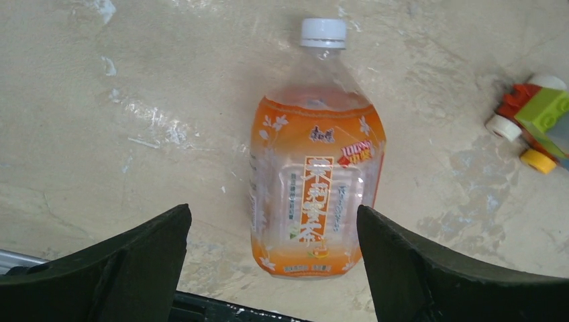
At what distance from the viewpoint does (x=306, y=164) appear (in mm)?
190

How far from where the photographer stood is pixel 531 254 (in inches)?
14.56

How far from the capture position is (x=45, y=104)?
0.23 m

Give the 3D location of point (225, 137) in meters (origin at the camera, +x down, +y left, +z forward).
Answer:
(-0.023, 0.056, 0.256)

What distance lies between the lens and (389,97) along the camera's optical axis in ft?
0.85

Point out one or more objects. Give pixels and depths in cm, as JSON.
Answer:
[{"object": "bottle", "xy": [315, 181], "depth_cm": 19.6}]

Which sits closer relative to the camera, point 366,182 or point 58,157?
point 366,182

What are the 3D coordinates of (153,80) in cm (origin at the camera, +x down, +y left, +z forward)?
(-6.6, 10.8, 23.0)

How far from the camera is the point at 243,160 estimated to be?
268 millimetres

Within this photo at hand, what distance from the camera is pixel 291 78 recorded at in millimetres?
241

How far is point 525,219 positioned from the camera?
342mm

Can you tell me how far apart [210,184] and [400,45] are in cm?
20.9

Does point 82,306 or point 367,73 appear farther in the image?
point 367,73

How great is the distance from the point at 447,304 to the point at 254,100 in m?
0.21

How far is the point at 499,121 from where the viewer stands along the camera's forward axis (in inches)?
10.36

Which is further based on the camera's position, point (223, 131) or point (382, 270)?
point (223, 131)

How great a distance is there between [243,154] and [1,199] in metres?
0.22

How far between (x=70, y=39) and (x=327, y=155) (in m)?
0.21
